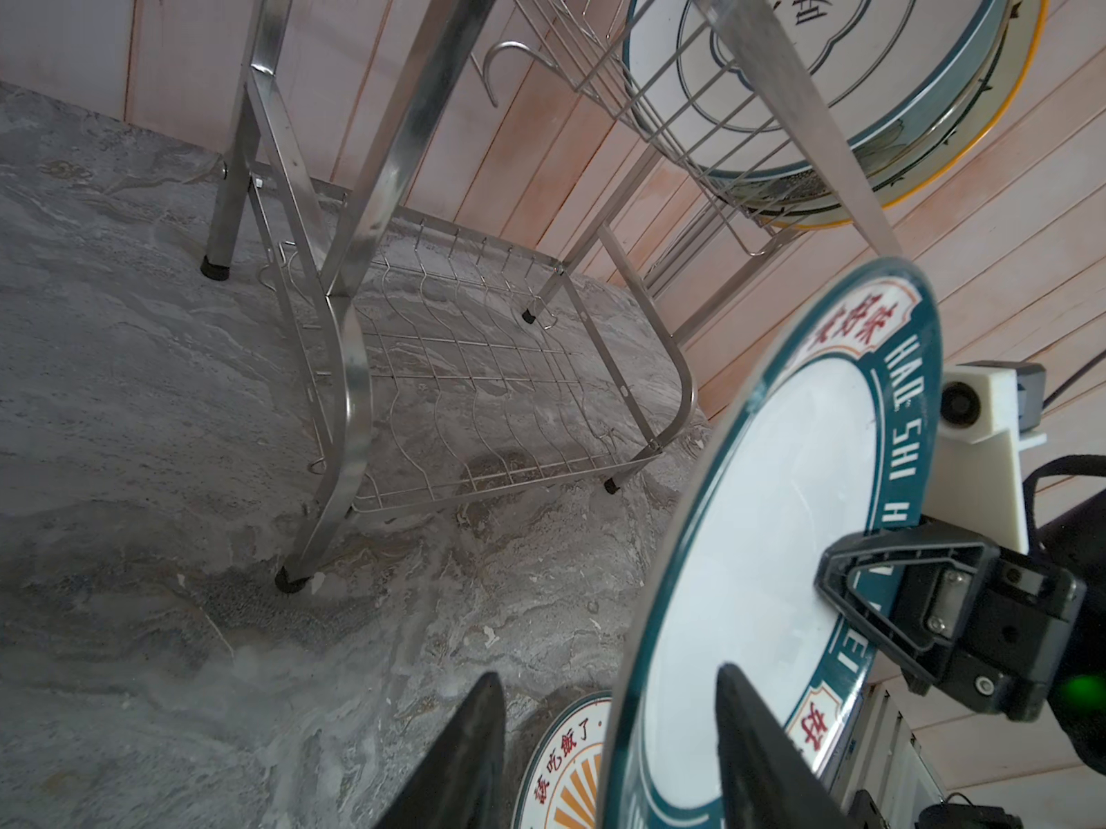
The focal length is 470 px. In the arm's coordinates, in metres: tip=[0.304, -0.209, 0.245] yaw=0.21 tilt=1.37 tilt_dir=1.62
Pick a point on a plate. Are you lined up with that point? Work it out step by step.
Plate: at (819, 456)
Spot straight below the gripper: (613, 686)
Error right in the image ~ 0.077 m
Error up in the image ~ 0.086 m
Image right, in the arm's axes = (cos(yaw), sin(yaw)) = (cos(0.21), sin(0.21)) = (0.978, 0.208)
Image up, in the arm's axes = (-sin(yaw), cos(yaw)) = (-0.208, 0.978)
Move = error right * image right + error up * image up = 0.077 * (0.978, 0.208) + 0.086 * (-0.208, 0.978) = (0.057, 0.100) m
Goal = tip + move = (0.304, -0.209) + (0.057, 0.100) = (0.361, -0.109) m
Distance to move = sqrt(0.057**2 + 0.100**2) = 0.115 m
Lined up (within 0.02 m)? 0.115 >= 0.02, so no
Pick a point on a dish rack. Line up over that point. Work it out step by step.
Dish rack: at (469, 387)
Spot straight below the gripper: (613, 686)
Error right in the image ~ -0.002 m
Error up in the image ~ 0.316 m
Image right, in the arm's axes = (cos(yaw), sin(yaw)) = (cos(0.21), sin(0.21)) = (0.978, 0.208)
Image up, in the arm's axes = (-sin(yaw), cos(yaw)) = (-0.208, 0.978)
Move = error right * image right + error up * image up = -0.002 * (0.978, 0.208) + 0.316 * (-0.208, 0.978) = (-0.068, 0.309) m
Goal = tip + move = (0.304, -0.209) + (-0.068, 0.309) = (0.236, 0.100) m
Distance to move = sqrt((-0.068)**2 + 0.309**2) = 0.316 m
Lined up to begin with (within 0.02 m)? 0.316 >= 0.02, so no
